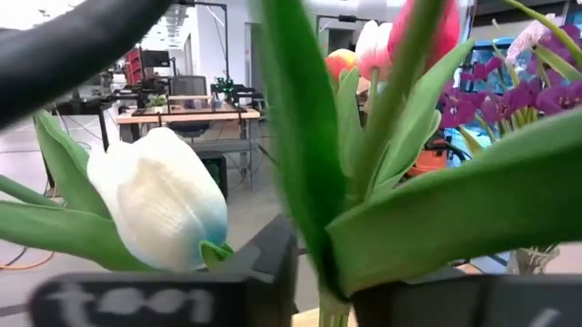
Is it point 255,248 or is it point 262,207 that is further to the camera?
point 262,207

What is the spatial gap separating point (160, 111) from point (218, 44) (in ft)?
4.501

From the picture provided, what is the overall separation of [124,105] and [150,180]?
3372 mm

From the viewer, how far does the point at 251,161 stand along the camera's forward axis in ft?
11.198

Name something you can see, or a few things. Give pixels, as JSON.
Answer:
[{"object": "green tulip stem", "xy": [329, 304]}]

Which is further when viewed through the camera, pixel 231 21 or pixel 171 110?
pixel 231 21

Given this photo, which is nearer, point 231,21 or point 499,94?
point 499,94

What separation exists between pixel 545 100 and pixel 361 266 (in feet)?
0.640

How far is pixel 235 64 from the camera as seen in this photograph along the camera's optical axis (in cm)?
371.7

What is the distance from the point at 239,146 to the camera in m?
3.058

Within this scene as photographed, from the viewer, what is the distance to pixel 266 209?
280.1 cm

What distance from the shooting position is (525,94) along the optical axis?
211 millimetres

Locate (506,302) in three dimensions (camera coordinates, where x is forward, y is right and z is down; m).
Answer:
(0.036, 0.026, 0.017)

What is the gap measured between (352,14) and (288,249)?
483.4cm

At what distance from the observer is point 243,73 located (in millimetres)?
3765

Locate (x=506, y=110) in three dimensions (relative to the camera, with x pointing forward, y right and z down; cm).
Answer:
(22.1, 16.2, -4.3)

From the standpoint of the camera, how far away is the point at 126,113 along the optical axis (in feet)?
9.268

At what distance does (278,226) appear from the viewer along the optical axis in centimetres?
8.4
